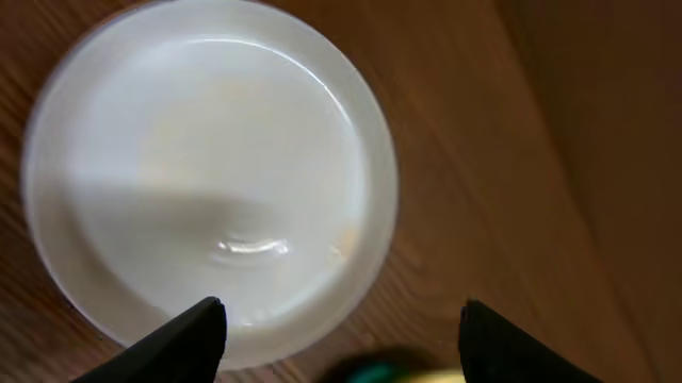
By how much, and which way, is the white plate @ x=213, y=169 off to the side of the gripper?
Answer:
left 0.070 m
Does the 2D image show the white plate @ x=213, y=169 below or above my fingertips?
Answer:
above
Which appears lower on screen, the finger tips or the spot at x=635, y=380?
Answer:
the spot at x=635, y=380
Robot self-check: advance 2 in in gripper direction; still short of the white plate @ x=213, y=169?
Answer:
yes
